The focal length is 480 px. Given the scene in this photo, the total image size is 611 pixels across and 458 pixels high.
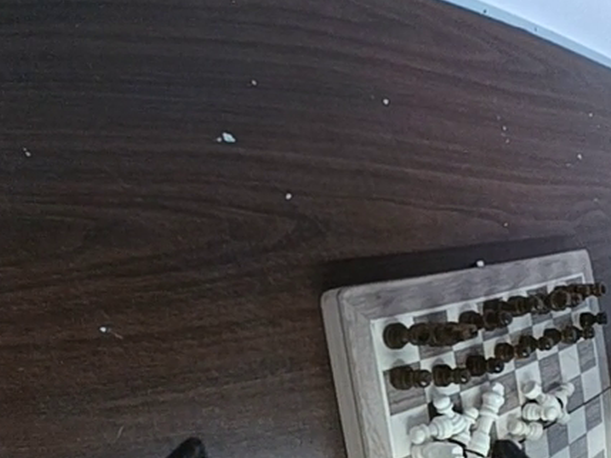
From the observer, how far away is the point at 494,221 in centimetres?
39.6

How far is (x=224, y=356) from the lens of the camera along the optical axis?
0.898ft

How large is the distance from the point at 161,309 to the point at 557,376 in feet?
1.055

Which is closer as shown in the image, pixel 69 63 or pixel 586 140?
pixel 69 63

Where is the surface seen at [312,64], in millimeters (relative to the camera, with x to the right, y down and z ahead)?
(4, -124, 347)

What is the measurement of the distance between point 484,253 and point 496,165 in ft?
0.294

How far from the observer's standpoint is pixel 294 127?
1.076 feet

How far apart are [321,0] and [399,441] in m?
0.338

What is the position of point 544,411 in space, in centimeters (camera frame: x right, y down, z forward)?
(17.9, 14.1, 31.4)

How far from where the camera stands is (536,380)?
34.5 cm

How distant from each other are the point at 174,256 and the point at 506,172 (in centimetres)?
30.8

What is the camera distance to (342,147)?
342mm

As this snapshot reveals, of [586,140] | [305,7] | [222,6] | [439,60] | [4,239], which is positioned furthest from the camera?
[586,140]

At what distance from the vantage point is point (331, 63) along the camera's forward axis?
35.6 cm

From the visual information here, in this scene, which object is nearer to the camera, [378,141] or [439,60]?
[378,141]

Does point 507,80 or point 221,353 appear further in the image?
point 507,80

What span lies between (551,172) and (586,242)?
0.088m

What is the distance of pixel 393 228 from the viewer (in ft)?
1.138

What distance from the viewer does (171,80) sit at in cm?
29.6

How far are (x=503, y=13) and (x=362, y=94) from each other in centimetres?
27.2

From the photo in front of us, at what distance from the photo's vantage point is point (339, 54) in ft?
1.185

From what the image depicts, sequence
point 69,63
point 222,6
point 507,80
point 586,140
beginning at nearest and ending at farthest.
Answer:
point 69,63, point 222,6, point 507,80, point 586,140

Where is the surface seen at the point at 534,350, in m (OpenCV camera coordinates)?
(0.176, 0.095, 0.333)
